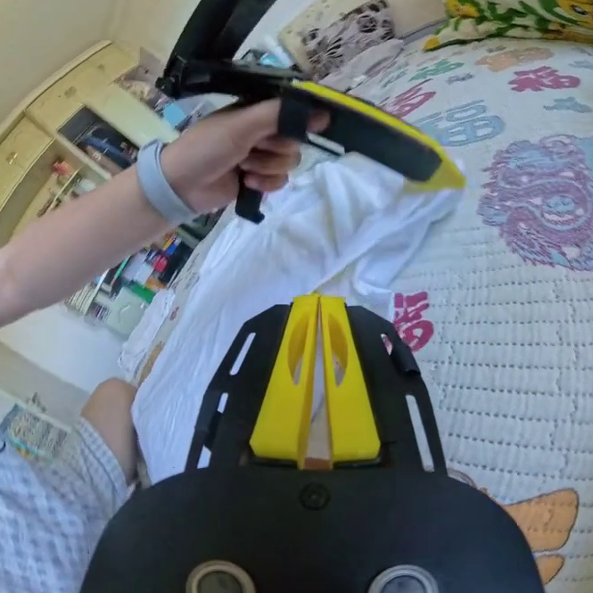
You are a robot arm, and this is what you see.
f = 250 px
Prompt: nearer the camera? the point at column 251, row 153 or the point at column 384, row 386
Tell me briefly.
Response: Closer: the point at column 384, row 386

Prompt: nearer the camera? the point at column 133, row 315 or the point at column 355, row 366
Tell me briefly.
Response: Closer: the point at column 355, row 366

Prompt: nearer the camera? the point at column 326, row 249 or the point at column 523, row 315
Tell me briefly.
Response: Closer: the point at column 523, row 315

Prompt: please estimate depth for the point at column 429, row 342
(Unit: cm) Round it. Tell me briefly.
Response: 14cm, roughly.

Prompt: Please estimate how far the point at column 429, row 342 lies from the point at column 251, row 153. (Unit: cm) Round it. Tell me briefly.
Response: Around 17cm, point to point.

